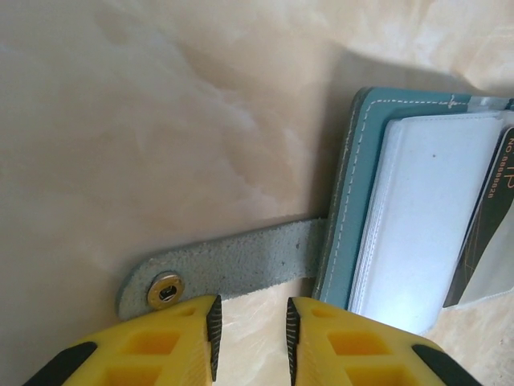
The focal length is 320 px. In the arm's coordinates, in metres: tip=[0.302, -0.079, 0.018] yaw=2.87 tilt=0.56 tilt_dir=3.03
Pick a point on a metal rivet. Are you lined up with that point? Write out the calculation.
Metal rivet: pixel (166, 289)
Going straight down, the gripper lands at: (243, 298)
Offset right in the picture ≈ -0.023 m
Offset up in the picture ≈ 0.013 m
Picture right, in the arm's axes = (cos(yaw), sin(yaw)) = (cos(2.87), sin(2.87)) = (-0.963, 0.268)
Picture up, in the arm's axes = (-sin(yaw), cos(yaw)) = (-0.268, -0.963)
Move = offset right × picture right + offset up × picture up = -0.023 × (-0.963, 0.268) + 0.013 × (-0.268, -0.963) = (0.019, -0.019) m
Goal = tip + move = (0.302, -0.079) + (0.019, -0.019) = (0.321, -0.098) m
Length of the move = √(0.019² + (-0.019)²) = 0.027 m
Lined up (within 0.02 m)? 0.027 ≥ 0.02, so no
